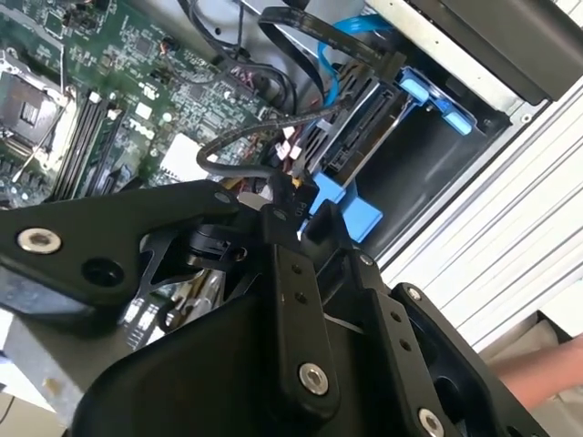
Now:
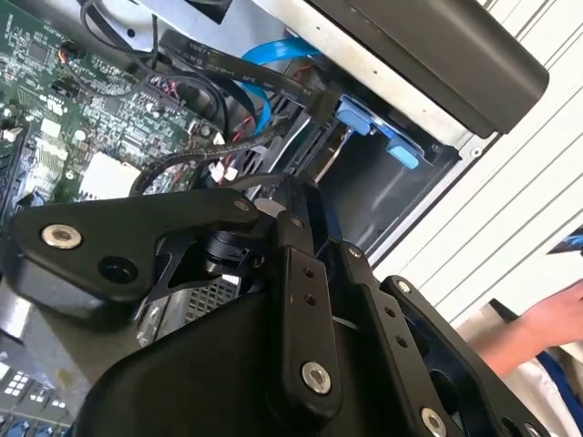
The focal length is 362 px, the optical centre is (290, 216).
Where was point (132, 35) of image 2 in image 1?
[219, 33]
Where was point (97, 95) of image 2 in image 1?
[185, 82]
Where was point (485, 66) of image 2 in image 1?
[536, 38]
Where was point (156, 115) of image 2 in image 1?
[232, 101]
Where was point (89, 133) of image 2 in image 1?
[174, 116]
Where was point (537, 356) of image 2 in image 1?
out of view
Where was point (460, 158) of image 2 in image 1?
[511, 124]
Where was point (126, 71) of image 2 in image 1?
[211, 63]
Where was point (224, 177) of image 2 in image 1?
[289, 156]
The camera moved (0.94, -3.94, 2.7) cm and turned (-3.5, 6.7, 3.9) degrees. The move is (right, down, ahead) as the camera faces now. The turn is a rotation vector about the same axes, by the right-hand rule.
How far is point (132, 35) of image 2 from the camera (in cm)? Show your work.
Same point in image 1: (219, 33)
Lens distortion: small
With the camera's turn undone = (219, 33) rotated by (3.5, -6.7, -3.9) degrees = (156, 5)
Disparity in y = 5 − 35 = -30 px
Pixels from centre = 5 − 216 = -211 px
Depth = (focal length × move down − pixels from centre × move ahead) / disparity = (362 × (-3.94) − (-211) × 2.7) / (-30) = (-1426.28 − (-569.7)) / (-30) = -856.58 / (-30) = 28.6 cm
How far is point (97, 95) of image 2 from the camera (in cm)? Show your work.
Same point in image 1: (185, 82)
Lens distortion: small
With the camera's turn undone = (185, 82) rotated by (3.5, -6.7, -3.9) degrees = (123, 59)
Disparity in y = 59 − 95 = -36 px
Pixels from centre = 59 − 216 = -157 px
Depth = (focal length × move down − pixels from centre × move ahead) / disparity = (362 × (-3.94) − (-157) × 2.7) / (-36) = (-1426.28 − (-423.9)) / (-36) = -1002.38 / (-36) = 27.8 cm
